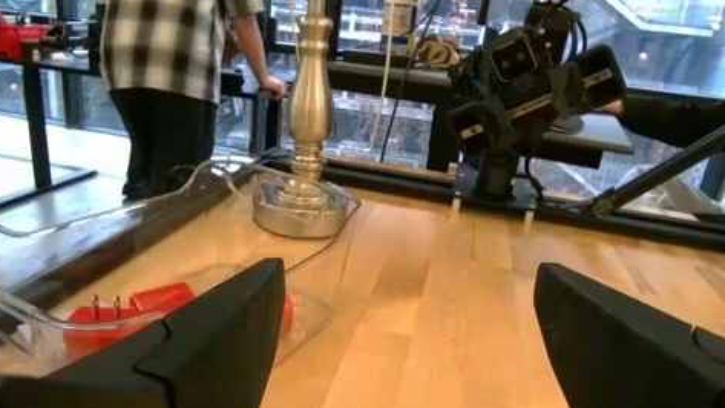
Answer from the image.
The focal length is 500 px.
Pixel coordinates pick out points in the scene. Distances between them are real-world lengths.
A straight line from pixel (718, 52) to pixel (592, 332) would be 3.81 metres long.
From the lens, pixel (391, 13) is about 1.41 metres away.
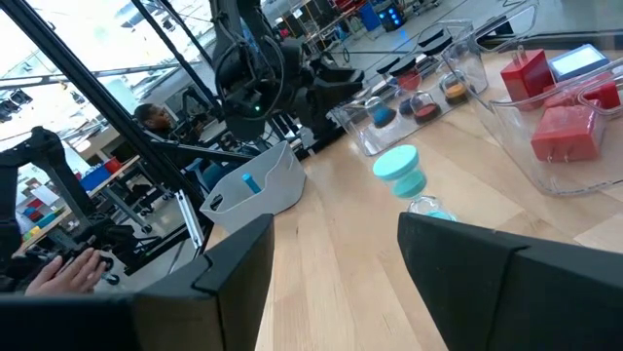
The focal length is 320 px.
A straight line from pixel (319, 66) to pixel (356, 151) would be 0.17 metres long.
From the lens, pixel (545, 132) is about 0.30 metres away.
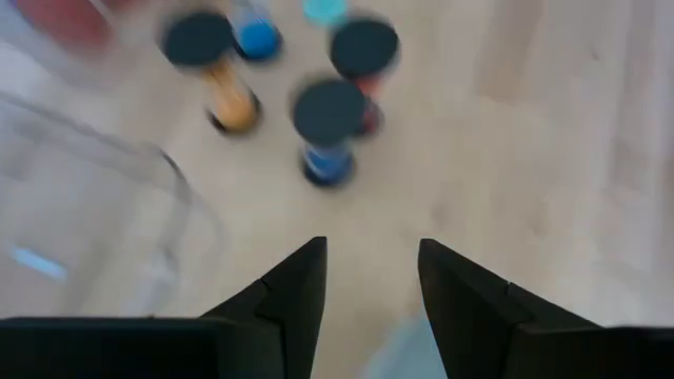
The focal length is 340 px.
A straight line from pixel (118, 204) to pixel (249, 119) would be 0.13 metres long.
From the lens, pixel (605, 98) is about 0.33 metres away.
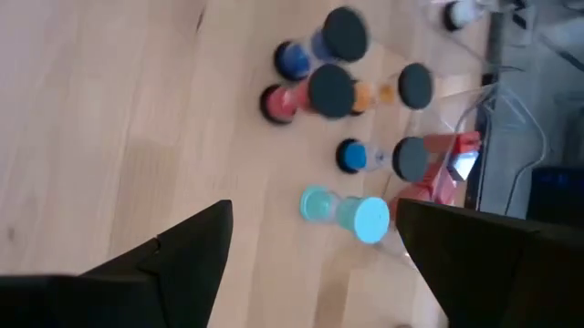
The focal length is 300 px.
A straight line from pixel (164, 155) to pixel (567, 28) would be 3.51 metres long.
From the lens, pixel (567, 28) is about 2.51 metres away.
